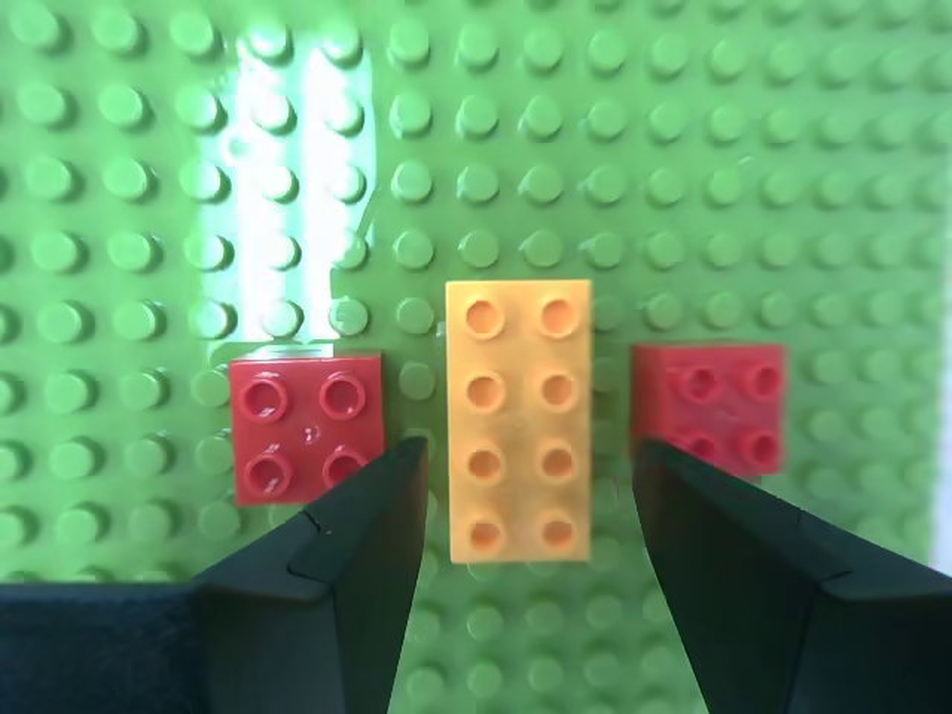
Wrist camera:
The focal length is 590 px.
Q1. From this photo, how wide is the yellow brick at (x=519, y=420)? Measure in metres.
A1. 0.031 m, roughly.

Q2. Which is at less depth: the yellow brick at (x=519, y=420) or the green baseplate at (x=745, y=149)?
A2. The nearer one is the yellow brick.

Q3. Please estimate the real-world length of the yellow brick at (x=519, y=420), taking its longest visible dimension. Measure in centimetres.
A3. 6.2 cm, roughly.

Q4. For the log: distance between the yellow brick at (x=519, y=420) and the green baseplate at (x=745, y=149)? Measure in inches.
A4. Approximately 3.6 in.

